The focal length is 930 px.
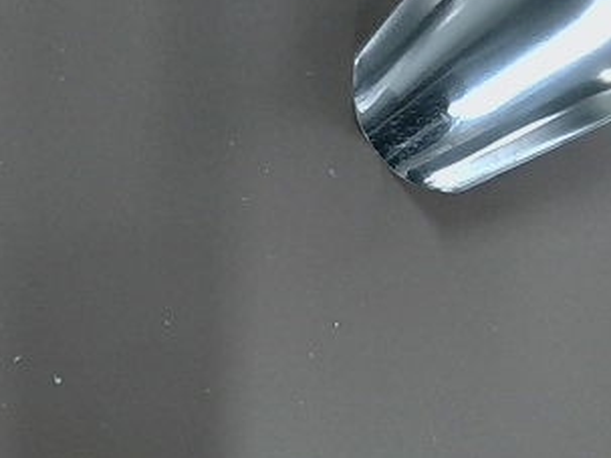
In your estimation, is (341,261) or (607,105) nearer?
(607,105)

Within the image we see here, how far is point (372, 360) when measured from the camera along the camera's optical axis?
0.385 meters

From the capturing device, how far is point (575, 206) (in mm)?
386

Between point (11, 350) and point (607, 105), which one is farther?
point (11, 350)

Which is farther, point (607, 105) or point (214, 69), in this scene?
point (214, 69)

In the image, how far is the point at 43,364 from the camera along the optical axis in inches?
15.33

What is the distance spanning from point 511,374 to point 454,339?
0.027 metres

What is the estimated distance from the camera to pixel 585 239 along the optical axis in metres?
0.385

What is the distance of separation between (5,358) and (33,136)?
0.309 ft

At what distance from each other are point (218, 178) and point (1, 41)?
11.1cm

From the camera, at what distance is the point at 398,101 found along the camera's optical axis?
37.7cm

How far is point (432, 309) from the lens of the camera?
38.5cm

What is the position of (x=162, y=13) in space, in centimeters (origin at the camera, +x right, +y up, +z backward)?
(-6.1, 9.2, -39.5)

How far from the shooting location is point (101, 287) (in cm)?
39.0

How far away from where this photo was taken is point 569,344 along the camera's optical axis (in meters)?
0.383

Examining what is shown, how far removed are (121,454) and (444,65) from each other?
20.7cm

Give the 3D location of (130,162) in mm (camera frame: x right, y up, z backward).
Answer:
(-74, 28, -393)

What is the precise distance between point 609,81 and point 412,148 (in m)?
0.080

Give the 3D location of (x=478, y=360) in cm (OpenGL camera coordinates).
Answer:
(7.1, -5.4, -38.4)

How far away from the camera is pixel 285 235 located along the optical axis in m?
0.389
